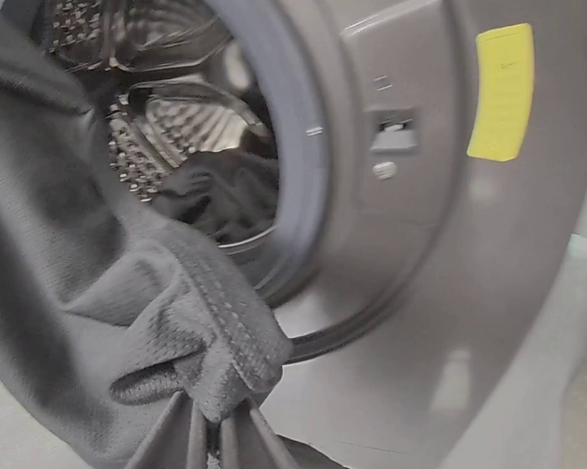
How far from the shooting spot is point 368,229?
0.188 meters

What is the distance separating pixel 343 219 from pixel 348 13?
106 mm

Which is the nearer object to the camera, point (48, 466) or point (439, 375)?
point (439, 375)

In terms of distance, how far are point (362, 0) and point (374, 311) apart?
179 mm

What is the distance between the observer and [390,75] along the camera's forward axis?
0.450ft

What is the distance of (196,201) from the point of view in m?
0.361

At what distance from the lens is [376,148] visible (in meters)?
0.160

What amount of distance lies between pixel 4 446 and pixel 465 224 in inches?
31.13

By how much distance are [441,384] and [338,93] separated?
23.1 cm

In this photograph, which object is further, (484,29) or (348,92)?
(348,92)

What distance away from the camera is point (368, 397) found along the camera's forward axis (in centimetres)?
29.0

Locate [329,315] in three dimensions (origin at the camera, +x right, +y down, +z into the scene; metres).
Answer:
(0.026, 0.058, 0.238)

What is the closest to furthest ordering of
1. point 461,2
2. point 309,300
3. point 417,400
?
1. point 461,2
2. point 309,300
3. point 417,400

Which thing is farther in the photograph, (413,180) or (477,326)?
(477,326)

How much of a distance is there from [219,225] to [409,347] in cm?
22.7

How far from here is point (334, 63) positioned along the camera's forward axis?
14.2 centimetres

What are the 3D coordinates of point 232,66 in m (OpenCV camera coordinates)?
(-0.077, -0.236, 0.424)

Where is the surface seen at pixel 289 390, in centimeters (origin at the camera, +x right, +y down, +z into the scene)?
(0.1, 15.7, 32.2)

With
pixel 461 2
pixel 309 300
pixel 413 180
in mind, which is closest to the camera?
pixel 461 2

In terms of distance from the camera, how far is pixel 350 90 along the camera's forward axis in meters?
0.147

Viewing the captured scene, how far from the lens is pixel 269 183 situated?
368mm

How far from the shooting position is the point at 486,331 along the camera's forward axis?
8.07 inches
